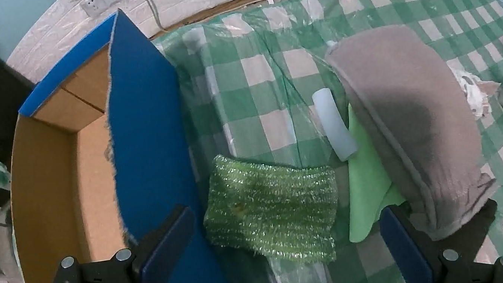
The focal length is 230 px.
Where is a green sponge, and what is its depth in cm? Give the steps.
Location: (271, 209)
Opposite edges: (207, 203), (336, 217)
Size in pixels = √((336 − 207)² + (217 − 203)²) = 130 px
Actual size ≈ 10.6 cm
Depth = focal length × actual size ÷ size in pixels = 230 × 10.6 ÷ 130 = 18.8 cm
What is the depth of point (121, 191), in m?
0.096
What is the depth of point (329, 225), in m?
0.179
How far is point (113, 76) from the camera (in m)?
0.117
